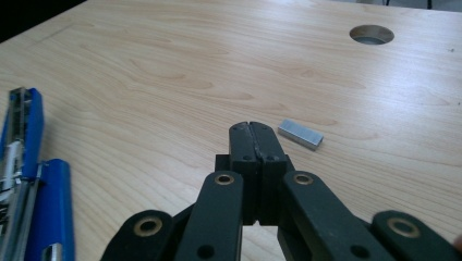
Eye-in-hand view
Would choosing the blue stapler be an error if the request was for whichever of the blue stapler and the silver staple strip is further right in the image?
Answer:
Yes
Would a person facing the camera see the blue stapler to the left of the silver staple strip?
Answer:
No
Trimming the picture strip by strip from its bottom, does the blue stapler survive longer than the silver staple strip?
Answer:
No
If someone viewed this photo upside down, would the silver staple strip look lower than the blue stapler to them?
Answer:
Yes
